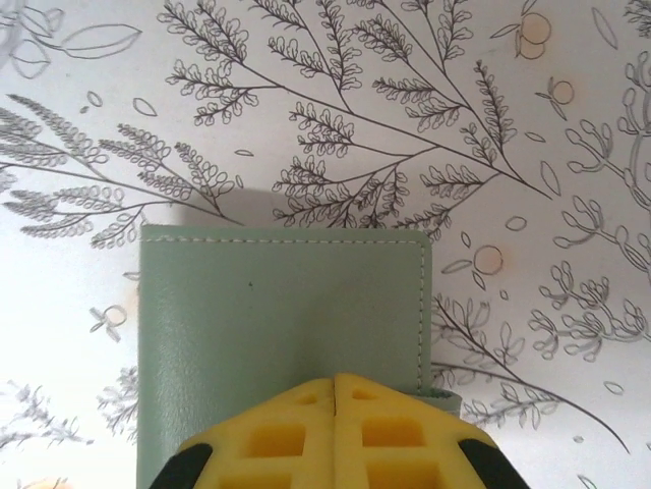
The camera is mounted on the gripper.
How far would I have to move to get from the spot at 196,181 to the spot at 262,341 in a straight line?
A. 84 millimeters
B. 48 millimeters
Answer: B
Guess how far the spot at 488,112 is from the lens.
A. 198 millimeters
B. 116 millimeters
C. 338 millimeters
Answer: B
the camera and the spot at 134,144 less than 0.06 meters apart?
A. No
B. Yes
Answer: A
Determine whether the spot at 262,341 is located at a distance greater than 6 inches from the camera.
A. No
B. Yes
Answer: A
